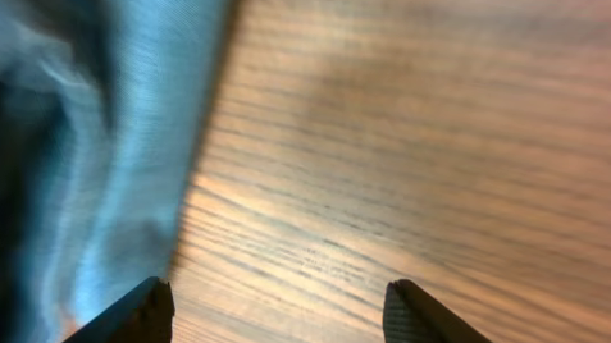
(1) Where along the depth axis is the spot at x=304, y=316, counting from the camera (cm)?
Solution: 20.9
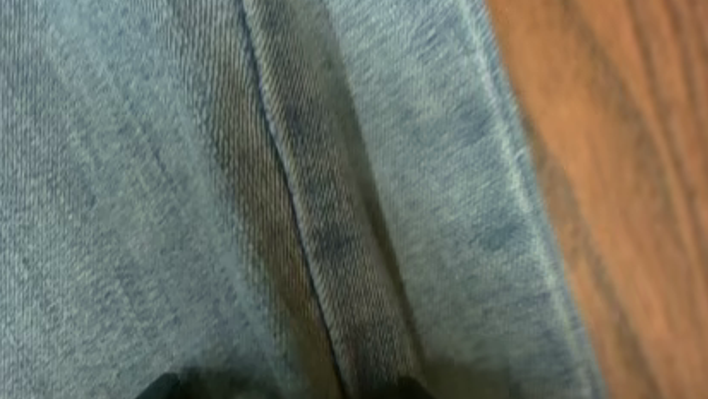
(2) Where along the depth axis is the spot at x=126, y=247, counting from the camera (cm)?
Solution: 10.0
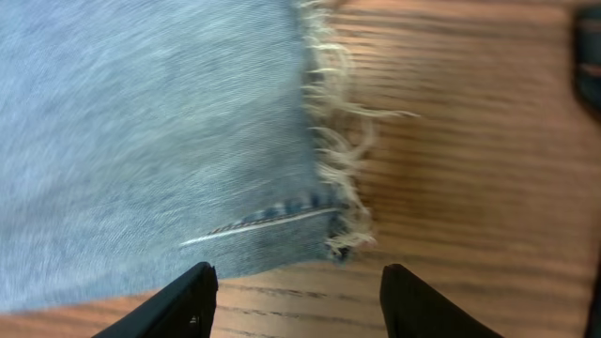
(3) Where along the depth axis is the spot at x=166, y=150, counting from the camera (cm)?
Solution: 13.1
